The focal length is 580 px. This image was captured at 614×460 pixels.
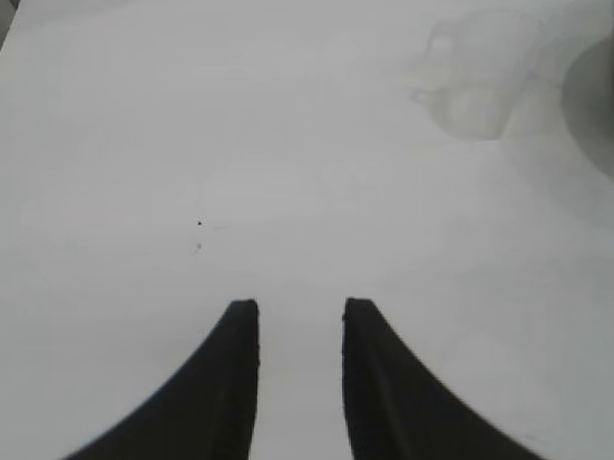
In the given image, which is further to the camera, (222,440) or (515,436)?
(515,436)

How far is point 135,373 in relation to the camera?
371mm

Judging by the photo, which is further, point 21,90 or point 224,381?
point 21,90

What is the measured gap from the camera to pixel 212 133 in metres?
0.47

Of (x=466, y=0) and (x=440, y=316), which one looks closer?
(x=440, y=316)

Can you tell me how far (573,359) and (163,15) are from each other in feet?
1.54

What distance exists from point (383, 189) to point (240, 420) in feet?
1.15

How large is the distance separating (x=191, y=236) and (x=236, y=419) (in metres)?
0.34

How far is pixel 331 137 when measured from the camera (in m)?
0.46

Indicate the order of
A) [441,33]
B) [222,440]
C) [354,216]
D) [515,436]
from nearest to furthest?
[222,440]
[515,436]
[354,216]
[441,33]

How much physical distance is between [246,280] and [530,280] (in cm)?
19.0

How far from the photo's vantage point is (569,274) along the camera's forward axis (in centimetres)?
38.6

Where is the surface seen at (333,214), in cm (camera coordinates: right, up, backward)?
(2.0, 1.2, -42.3)

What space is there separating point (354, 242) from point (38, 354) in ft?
0.74

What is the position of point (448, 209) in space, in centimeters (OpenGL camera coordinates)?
(10.3, 1.5, -41.9)

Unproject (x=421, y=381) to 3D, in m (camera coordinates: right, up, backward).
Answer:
(0.018, -0.023, -0.090)

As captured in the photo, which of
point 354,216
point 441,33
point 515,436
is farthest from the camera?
point 441,33

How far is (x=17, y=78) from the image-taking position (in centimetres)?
53.4

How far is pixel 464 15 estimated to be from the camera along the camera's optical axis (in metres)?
0.53

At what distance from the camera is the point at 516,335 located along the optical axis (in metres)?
0.36

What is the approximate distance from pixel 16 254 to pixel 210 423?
0.40 metres

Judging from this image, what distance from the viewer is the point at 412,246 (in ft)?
1.32

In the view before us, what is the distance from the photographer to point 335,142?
0.46 meters
